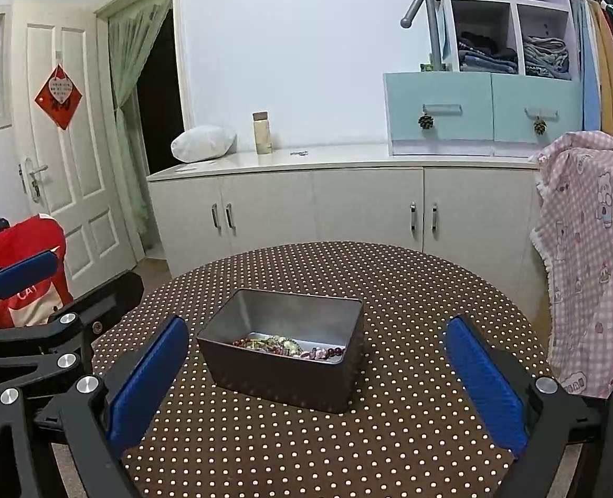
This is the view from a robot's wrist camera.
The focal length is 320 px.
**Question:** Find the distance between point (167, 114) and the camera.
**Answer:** Somewhere near 2145 mm.

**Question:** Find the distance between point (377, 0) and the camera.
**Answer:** Somewhere near 1112 mm.

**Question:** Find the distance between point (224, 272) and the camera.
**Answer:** Somewhere near 550 mm.

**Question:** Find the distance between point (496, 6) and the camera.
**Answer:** Somewhere near 756 mm.

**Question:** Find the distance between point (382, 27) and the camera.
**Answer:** Somewhere near 1166 mm.

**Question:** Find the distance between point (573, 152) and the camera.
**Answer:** Somewhere near 697 mm.

